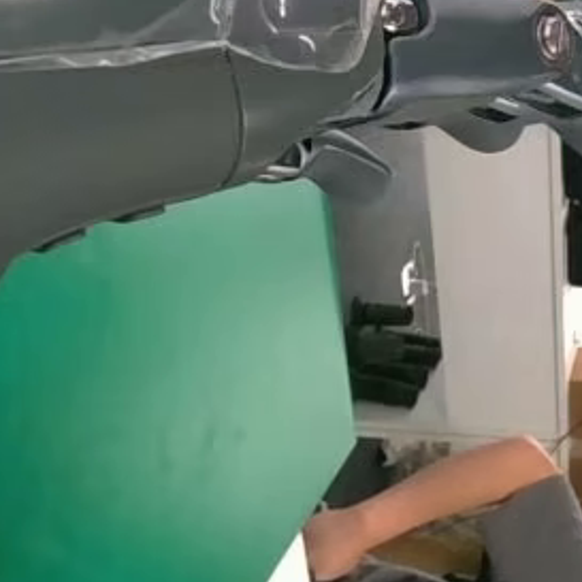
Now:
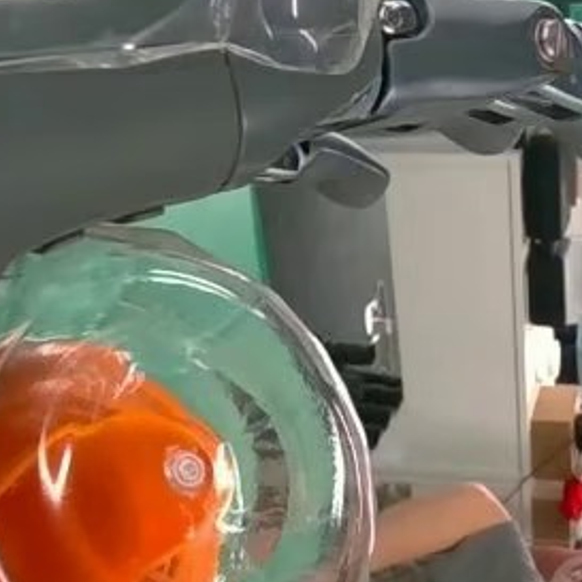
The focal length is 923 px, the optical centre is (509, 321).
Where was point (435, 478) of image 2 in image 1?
[475, 436]
